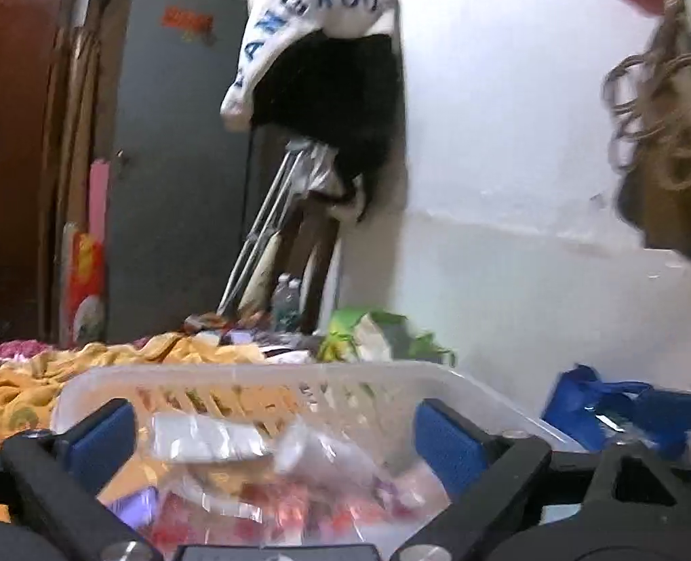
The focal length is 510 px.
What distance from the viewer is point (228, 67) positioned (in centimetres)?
252.7

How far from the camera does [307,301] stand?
1713 millimetres

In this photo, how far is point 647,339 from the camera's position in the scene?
723 millimetres

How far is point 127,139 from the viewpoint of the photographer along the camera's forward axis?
92.99 inches

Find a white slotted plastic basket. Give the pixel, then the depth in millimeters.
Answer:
(479,387), 360 millimeters

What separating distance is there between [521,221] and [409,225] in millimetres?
409

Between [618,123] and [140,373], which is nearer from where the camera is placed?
[140,373]

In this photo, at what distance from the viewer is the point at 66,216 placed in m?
2.257

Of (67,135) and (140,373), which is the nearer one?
(140,373)

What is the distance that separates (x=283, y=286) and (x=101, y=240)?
1300mm

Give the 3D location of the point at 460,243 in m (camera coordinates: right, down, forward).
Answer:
(0.272, -0.087, 1.177)

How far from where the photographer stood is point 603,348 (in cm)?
80.4

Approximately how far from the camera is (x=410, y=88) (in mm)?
1363

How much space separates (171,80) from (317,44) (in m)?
1.477

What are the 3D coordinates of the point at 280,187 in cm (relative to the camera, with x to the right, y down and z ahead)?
(-25.1, -36.7, 195.9)

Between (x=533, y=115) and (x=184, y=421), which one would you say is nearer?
(x=184, y=421)

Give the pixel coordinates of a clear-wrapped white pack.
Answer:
(201, 436)

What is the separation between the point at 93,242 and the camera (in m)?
2.315

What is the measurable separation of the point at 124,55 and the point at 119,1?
37.6 cm
